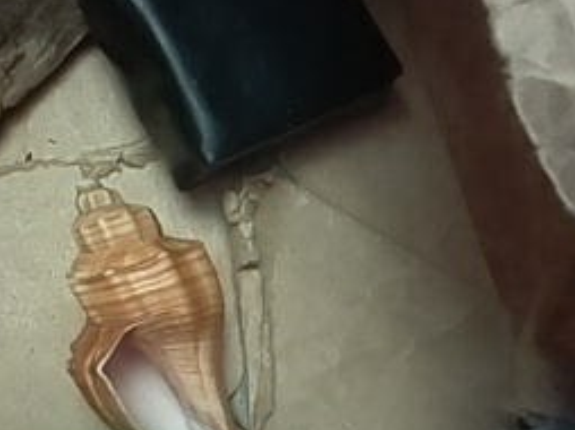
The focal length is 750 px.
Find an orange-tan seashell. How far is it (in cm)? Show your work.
Position in the image: (146, 365)
Opposite edges: (86, 398), (223, 371)
Size in the image = √((223 - 86)² + (398 - 371)²) = 140 px
True size ≈ 2.6 cm
Distance from the camera = focal length × true size / size in the image = 750 × 2.6 / 140 = 13.9 cm
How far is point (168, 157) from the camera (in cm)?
14.8
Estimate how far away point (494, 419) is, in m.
0.158
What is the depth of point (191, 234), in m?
0.155
